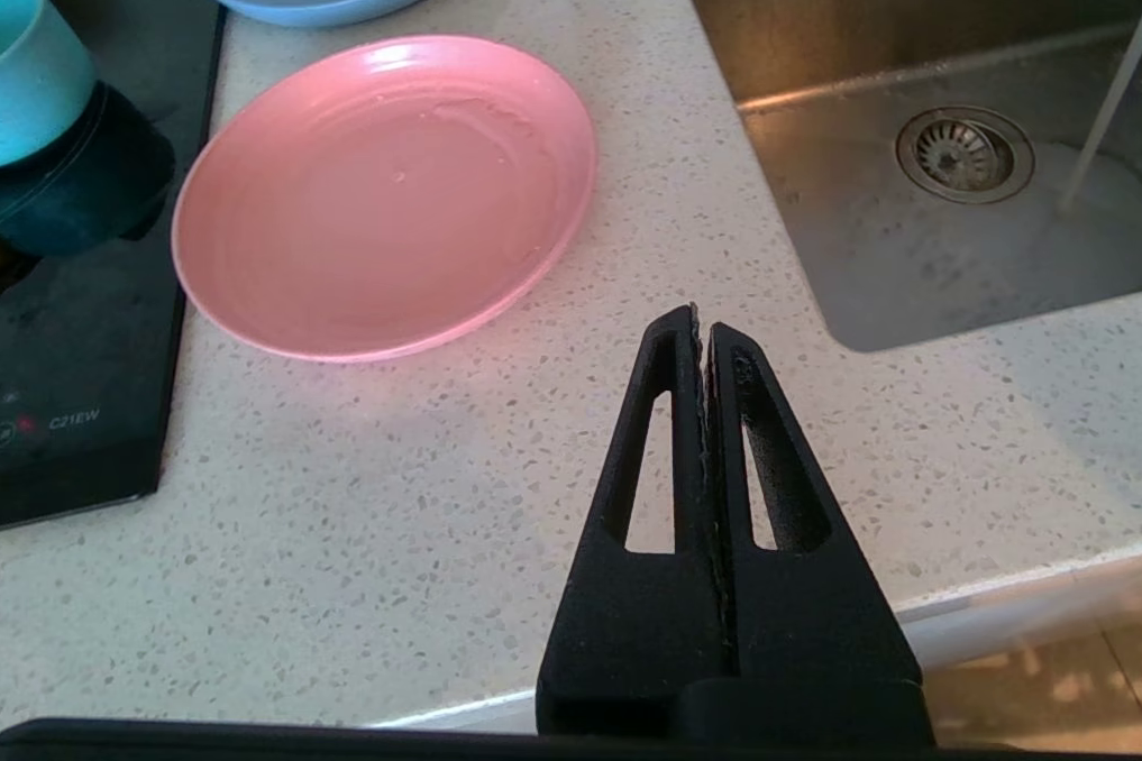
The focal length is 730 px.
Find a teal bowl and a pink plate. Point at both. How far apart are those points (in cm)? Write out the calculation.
Teal bowl: at (0, 74), depth ≈ 35.5 cm
Pink plate: at (380, 212), depth ≈ 35.9 cm
Difference in the image plane ≈ 19.8 cm
Depth difference = 35.9 - 35.5 = 0.4 cm
Distance = √(difference in the image plane² + depth difference²) = √(19.8² + 0.4²) = 19.8 cm
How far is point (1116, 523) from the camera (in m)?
0.261
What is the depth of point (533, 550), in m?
0.275
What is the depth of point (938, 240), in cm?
58.2
